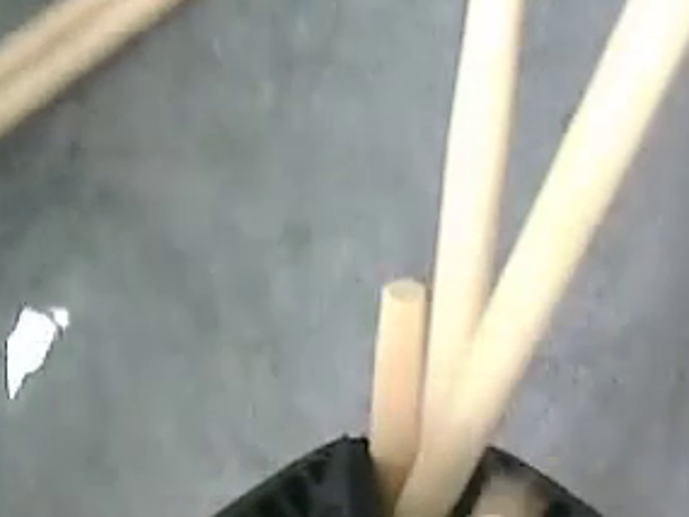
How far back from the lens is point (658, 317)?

21.1 centimetres

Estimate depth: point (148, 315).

22.2 centimetres

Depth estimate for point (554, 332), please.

21.4 centimetres

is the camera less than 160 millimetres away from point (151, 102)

no

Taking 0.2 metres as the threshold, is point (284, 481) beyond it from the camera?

no

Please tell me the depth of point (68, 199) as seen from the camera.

22.1 centimetres

